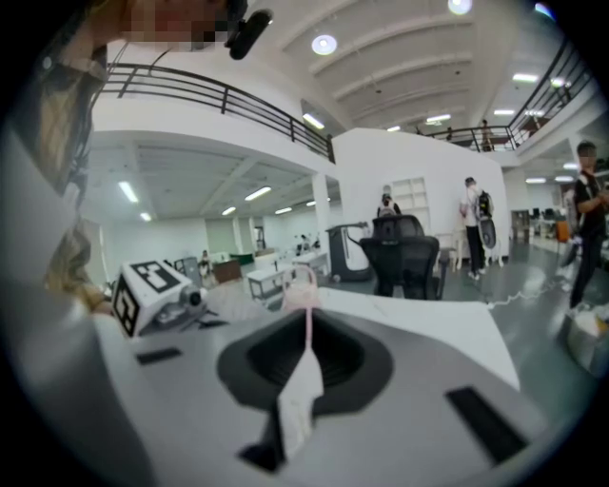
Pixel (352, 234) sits 7.9 ft from the camera.
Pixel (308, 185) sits 14.2 ft from the camera.
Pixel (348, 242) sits 7.9 ft from the camera.
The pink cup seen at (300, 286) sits 1.3 ft from the camera.
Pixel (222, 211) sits 16.3 ft from the camera.
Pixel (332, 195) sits 16.1 ft from the camera.
